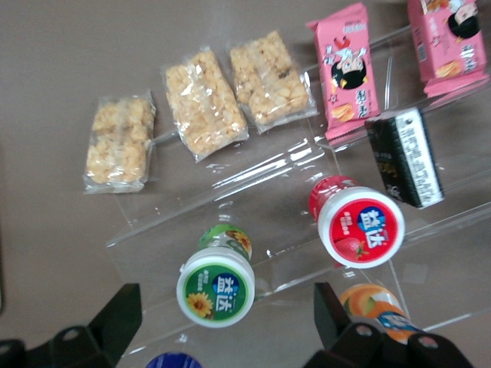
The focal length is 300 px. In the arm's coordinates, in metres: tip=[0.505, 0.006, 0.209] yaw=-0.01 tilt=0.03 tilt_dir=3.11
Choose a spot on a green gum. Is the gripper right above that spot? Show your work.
Green gum: pixel (216, 280)
Spot straight below the gripper: (246, 205)
Offset right in the image ≈ -0.015 m
Offset up in the image ≈ -0.019 m
Image right, in the arm's axes = (cos(yaw), sin(yaw)) = (cos(-0.01), sin(-0.01)) = (1.000, -0.010)
Image up, in the arm's axes = (-sin(yaw), cos(yaw)) = (0.010, 1.000)
Move = offset right × image right + offset up × image up = -0.015 × (1.000, -0.010) + (-0.019) × (0.010, 1.000) = (-0.015, -0.019) m
Target = tip + move = (0.505, 0.006) + (-0.015, -0.019) = (0.490, -0.013) m
Distance to move = √((-0.015)² + (-0.019)²) = 0.024 m
Lined up (within 0.02 m)? 0.024 ≥ 0.02, so no
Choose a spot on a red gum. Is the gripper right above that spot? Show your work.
Red gum: pixel (354, 222)
Spot straight below the gripper: (246, 205)
Offset right in the image ≈ 0.079 m
Offset up in the image ≈ 0.021 m, after correcting for the viewing angle (in raw pixels, the point is below the landing spot)
Image right, in the arm's axes = (cos(yaw), sin(yaw)) = (cos(-0.01), sin(-0.01)) = (1.000, -0.010)
Image up, in the arm's axes = (-sin(yaw), cos(yaw)) = (0.010, 1.000)
Move = offset right × image right + offset up × image up = 0.079 × (1.000, -0.010) + 0.021 × (0.010, 1.000) = (0.079, 0.020) m
Target = tip + move = (0.505, 0.006) + (0.079, 0.020) = (0.584, 0.026) m
Distance to move = √(0.079² + 0.020²) = 0.081 m
Lined up (within 0.02 m)? 0.081 ≥ 0.02, so no
